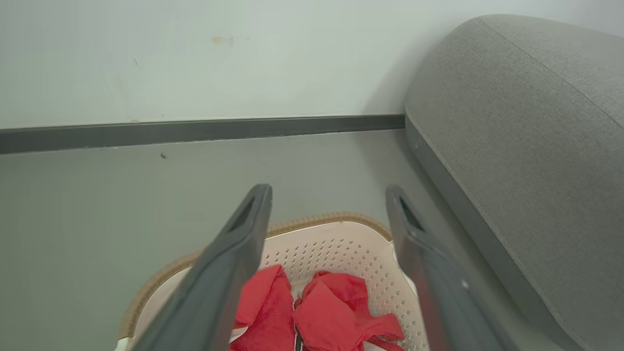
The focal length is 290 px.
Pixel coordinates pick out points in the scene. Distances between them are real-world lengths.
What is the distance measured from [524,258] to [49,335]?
0.64m

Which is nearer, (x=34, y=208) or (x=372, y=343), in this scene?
(x=372, y=343)

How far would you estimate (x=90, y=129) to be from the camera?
51.5cm

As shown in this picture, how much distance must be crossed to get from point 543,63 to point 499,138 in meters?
0.12

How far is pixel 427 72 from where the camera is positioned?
0.54 m

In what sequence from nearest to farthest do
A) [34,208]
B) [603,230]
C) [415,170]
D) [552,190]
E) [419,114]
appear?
[603,230] → [552,190] → [34,208] → [419,114] → [415,170]

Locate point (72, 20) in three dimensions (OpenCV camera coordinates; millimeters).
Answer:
(-321, -209, 385)

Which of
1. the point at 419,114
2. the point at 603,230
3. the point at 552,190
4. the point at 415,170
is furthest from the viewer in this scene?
the point at 415,170

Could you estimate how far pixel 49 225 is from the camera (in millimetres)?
422

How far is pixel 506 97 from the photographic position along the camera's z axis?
1.335 feet

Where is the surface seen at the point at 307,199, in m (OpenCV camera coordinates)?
(-0.006, 0.045, 0.550)

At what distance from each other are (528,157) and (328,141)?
393 millimetres

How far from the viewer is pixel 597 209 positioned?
1.017 ft

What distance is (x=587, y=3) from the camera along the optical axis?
1.872ft

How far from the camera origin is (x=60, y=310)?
1.174ft

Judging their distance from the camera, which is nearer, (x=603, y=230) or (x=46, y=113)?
(x=603, y=230)

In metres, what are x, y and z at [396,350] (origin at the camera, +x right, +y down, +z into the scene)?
(0.102, 0.209, 0.325)

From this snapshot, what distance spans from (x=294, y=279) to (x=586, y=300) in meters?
0.38

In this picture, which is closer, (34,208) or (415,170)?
(34,208)

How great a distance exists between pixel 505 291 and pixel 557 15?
60.5 cm

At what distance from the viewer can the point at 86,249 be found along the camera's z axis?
41.2 centimetres

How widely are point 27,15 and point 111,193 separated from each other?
26.4cm

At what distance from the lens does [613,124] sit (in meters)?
0.31
